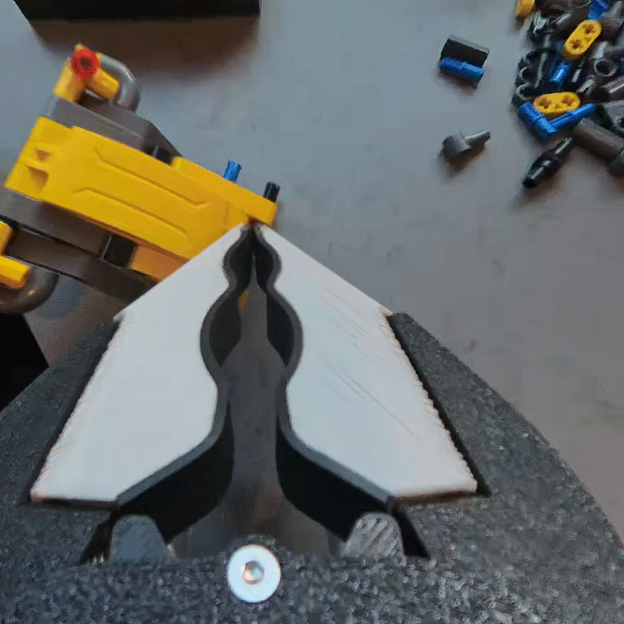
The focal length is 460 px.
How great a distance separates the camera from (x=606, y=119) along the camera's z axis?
0.17 metres

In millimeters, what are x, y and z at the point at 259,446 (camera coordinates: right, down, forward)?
(-18, 42, 148)

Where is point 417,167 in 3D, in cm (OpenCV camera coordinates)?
(3.7, -5.4, 17.2)

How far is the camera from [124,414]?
7.3 centimetres

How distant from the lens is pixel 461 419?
80 mm

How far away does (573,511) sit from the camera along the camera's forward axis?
0.227 ft

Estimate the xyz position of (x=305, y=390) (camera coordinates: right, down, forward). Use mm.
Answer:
(-2, 13, 81)

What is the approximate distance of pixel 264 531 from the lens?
143 mm

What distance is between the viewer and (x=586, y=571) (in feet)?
0.21

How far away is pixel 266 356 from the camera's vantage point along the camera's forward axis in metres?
0.15

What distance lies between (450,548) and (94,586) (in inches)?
1.68

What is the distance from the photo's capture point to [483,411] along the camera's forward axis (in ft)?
0.27

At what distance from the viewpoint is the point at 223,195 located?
139 mm

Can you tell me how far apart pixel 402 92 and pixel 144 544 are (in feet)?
0.58
